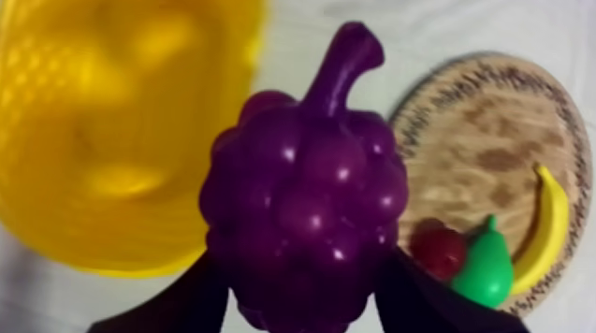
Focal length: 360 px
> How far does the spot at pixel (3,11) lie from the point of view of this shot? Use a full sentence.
From the lens, the spot at pixel (3,11) is about 17.4 cm away.
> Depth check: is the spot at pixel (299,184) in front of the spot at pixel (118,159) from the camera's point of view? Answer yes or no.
Yes
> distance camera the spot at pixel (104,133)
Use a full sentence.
Judging by eye, the spot at pixel (104,133) is 29.7 cm from the camera.
